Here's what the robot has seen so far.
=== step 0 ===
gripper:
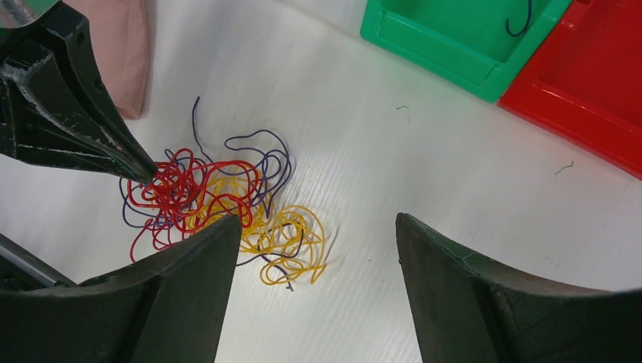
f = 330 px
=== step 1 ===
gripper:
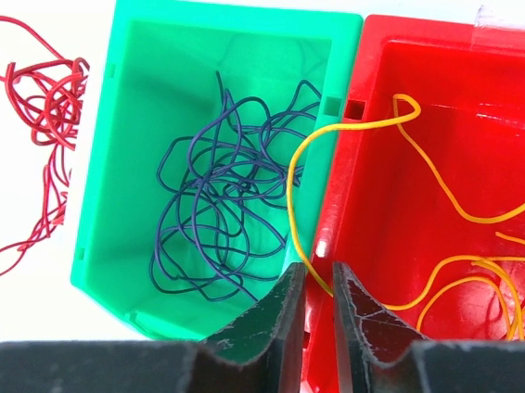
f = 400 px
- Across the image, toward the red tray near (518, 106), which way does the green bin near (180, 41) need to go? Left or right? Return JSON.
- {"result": "right"}
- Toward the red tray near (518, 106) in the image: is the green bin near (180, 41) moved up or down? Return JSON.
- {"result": "down"}
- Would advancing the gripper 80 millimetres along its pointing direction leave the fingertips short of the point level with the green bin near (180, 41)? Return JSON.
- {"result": true}
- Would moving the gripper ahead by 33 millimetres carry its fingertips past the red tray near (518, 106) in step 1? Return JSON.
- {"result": false}
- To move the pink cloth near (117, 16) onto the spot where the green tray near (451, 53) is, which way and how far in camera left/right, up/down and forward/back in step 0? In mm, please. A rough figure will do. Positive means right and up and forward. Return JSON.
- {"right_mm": 316, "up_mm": -83, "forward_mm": -110}
